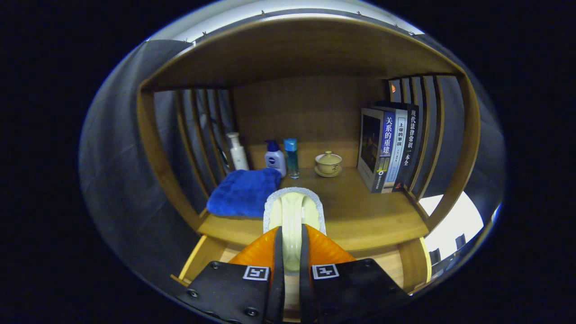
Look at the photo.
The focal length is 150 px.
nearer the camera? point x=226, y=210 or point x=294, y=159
Point x=226, y=210
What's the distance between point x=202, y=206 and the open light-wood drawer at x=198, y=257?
~0.159 m
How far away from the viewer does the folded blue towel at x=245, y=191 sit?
~0.332 m
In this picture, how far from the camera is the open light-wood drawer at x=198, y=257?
~0.229 m
